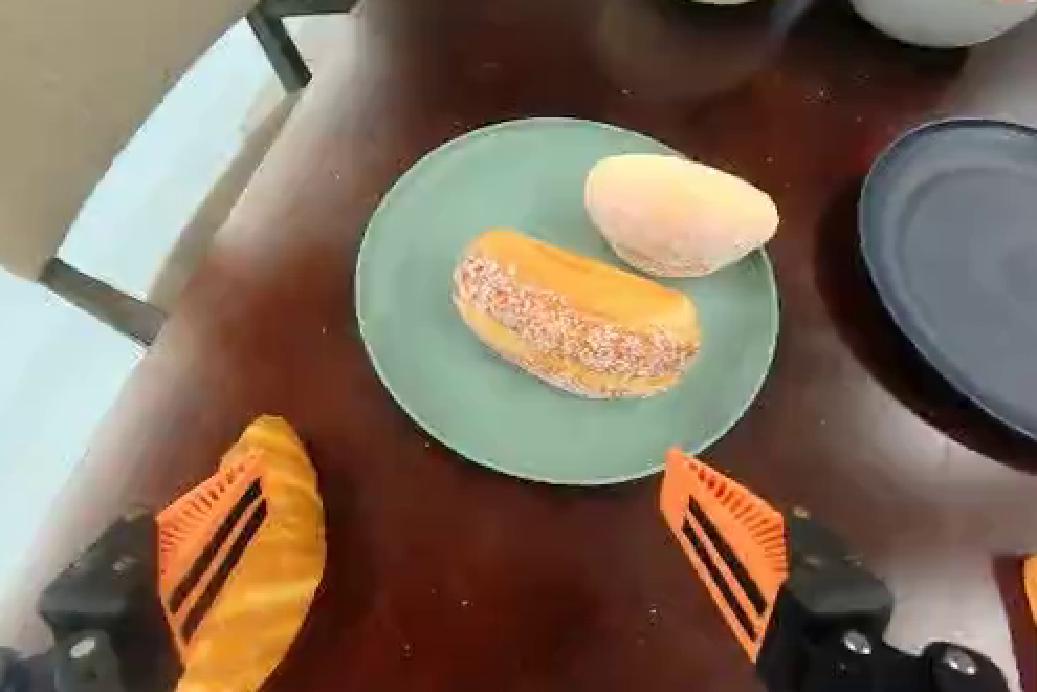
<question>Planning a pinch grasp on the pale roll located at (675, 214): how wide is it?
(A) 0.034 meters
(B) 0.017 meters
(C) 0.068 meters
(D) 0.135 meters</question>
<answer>C</answer>
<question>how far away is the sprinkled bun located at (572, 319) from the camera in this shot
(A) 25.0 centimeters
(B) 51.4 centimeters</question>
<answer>A</answer>
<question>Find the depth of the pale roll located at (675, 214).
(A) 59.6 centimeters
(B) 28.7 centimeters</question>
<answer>B</answer>
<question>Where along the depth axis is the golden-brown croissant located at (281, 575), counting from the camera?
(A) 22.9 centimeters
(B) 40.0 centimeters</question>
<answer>A</answer>
